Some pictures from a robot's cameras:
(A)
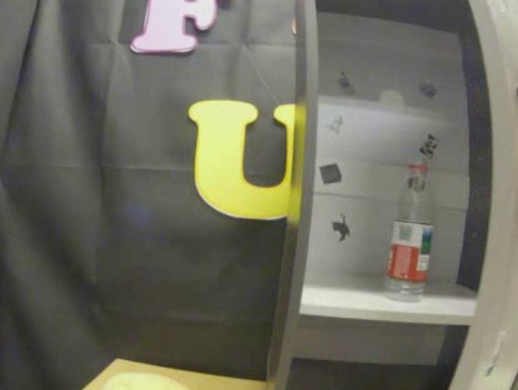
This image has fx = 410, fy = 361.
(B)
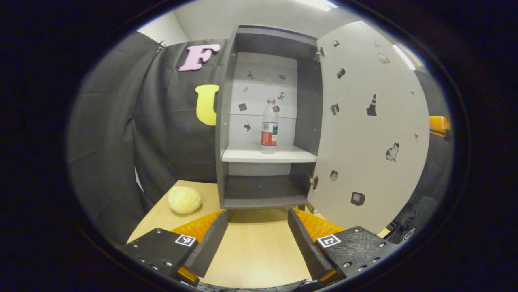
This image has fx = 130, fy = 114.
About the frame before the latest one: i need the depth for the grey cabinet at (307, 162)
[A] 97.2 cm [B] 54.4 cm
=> B
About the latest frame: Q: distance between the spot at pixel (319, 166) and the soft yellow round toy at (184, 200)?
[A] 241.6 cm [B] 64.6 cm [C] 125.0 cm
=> B
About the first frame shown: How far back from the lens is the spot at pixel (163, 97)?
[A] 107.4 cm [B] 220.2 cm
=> A
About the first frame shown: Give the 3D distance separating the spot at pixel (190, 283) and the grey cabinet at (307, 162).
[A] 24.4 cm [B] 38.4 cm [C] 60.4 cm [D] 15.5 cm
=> C
